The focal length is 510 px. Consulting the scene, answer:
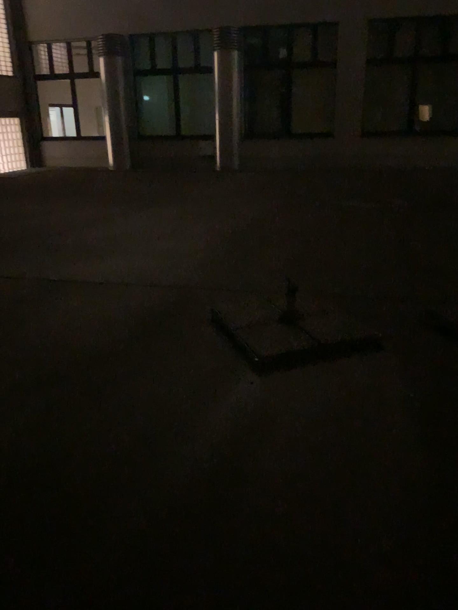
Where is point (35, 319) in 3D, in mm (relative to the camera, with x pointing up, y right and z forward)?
(-154, -1408, 3713)

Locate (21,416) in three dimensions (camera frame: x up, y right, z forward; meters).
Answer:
(-0.60, -1.04, 2.56)

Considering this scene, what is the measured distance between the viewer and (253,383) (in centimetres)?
280

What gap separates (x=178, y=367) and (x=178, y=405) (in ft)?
1.32

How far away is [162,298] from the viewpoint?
405cm

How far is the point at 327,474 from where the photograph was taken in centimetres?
210

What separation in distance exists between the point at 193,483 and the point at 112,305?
7.00ft

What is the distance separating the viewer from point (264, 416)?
8.19 feet

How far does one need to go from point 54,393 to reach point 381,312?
2288mm

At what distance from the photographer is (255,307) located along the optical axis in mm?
3598

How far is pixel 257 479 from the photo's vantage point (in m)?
2.08

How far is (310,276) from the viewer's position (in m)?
4.45

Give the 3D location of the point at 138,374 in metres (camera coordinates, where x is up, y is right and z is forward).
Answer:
(-0.44, -0.52, 2.93)

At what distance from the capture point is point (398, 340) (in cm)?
324

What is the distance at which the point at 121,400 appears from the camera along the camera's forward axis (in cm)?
268

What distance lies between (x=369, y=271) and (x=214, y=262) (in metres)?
1.46
